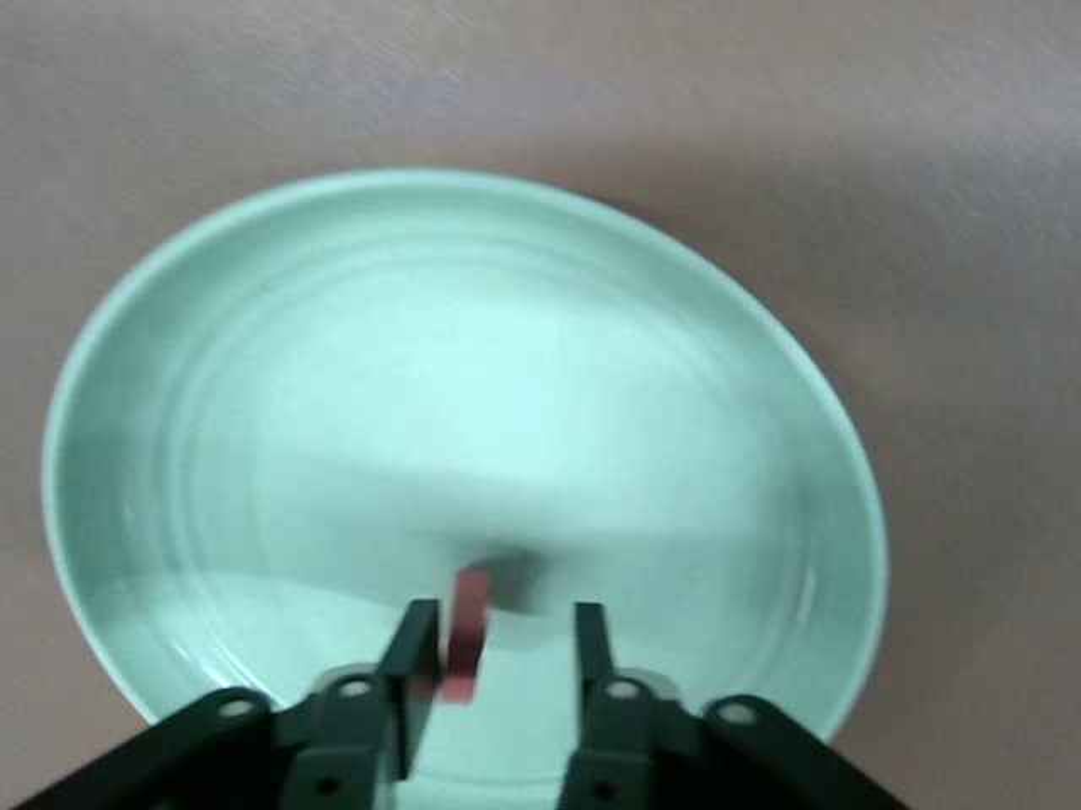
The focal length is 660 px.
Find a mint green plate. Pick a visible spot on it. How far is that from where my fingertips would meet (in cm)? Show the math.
Where the fingertips would meet: at (504, 659), depth ≈ 16.4 cm
Mint green plate: at (374, 383), depth ≈ 16.1 cm
Forward = object depth − fingertip depth = 16.1 − 16.4 = -0.3 cm
Right of the fingertips ≈ -3.2 cm
Down from the fingertips ≈ -6.9 cm
Total distance = √(forward² + right² + down²) = √((-0.3)² + (-3.2)² + (-6.9)²) = 7.6 cm
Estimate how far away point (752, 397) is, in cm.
14.8
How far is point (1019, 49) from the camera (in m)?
0.127
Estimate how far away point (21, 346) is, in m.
0.169
